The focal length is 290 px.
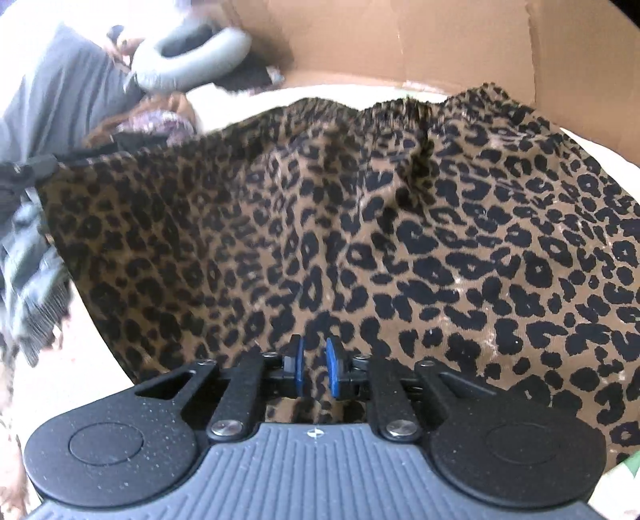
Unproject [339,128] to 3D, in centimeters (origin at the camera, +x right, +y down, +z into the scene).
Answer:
(2.4, -15.6, 30.4)

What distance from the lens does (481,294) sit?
7.11 inches

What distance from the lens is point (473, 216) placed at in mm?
220

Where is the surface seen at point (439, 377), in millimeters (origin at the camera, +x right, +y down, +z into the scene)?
(35, 31, 78)

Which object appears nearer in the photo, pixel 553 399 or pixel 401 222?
pixel 553 399

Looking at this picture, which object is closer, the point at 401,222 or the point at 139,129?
the point at 401,222

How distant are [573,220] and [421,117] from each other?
0.613 ft

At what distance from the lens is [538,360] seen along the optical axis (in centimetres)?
14.1

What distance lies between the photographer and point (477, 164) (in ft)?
0.769

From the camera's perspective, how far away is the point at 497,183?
8.58 inches

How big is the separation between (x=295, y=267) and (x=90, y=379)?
31.6 centimetres

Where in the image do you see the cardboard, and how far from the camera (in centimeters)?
(400, 43), 34.4 centimeters

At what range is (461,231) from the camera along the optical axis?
8.60 inches

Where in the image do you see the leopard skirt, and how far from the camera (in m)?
(360, 223), 0.234 m

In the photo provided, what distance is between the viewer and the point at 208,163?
1.105 feet

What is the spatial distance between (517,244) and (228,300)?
23.8 centimetres

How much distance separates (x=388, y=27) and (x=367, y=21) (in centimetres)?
4.2

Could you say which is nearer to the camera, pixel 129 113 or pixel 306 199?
pixel 306 199

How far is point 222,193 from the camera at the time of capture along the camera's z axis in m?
0.334
